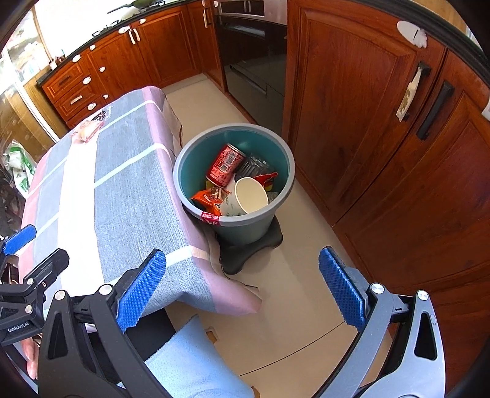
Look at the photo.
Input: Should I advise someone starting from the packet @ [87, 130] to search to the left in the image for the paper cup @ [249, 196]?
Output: No.
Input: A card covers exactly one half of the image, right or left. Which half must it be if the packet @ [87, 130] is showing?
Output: Right.
